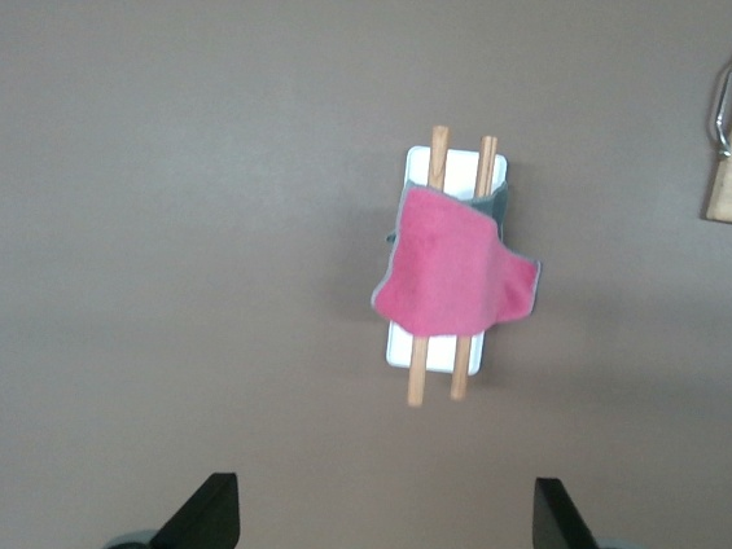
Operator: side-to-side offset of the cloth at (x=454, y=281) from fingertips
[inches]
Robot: 1.6 inches right or so.
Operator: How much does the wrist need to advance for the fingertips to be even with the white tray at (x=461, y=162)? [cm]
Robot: 38.8 centimetres forward.
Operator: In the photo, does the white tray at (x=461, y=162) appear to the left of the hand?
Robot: Nope.
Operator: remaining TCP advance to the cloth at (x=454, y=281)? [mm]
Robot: 289 millimetres or so.
